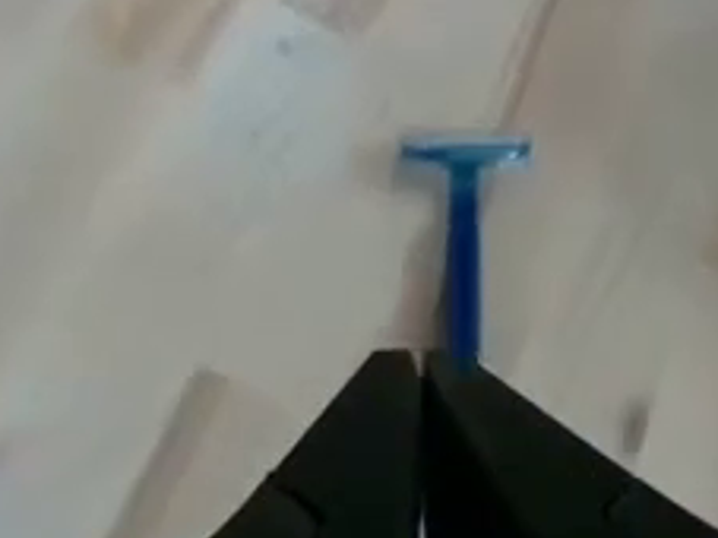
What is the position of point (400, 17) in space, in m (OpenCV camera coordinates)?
(0.014, -0.089, 0.362)

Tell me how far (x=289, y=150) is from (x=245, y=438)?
9.5 cm

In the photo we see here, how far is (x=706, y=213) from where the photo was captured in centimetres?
36.3

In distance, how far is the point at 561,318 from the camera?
0.330m

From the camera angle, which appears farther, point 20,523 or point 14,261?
point 14,261

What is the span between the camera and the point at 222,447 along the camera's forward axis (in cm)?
28.5

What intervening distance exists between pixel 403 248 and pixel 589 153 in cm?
8.2

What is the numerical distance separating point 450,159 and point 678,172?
0.087 metres

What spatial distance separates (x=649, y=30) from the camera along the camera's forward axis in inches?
15.40

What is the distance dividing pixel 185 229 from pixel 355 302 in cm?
5.6

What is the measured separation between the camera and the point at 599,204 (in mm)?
352

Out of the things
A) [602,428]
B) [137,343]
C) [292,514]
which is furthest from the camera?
[602,428]

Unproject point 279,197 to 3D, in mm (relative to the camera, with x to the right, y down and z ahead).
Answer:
(-25, -22, 321)

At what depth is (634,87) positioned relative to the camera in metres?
0.377

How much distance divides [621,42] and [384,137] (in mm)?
109

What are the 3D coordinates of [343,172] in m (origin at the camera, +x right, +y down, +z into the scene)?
(-0.005, -0.031, 0.331)

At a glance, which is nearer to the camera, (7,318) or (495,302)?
(7,318)

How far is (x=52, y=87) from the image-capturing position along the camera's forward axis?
0.315 m

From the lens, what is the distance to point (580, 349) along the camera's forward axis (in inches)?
12.88

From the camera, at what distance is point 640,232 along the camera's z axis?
1.155 ft

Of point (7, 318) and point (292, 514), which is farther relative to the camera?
point (7, 318)

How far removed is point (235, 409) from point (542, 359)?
0.320 ft

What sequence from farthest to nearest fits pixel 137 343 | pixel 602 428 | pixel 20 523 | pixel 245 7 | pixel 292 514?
1. pixel 245 7
2. pixel 602 428
3. pixel 137 343
4. pixel 20 523
5. pixel 292 514
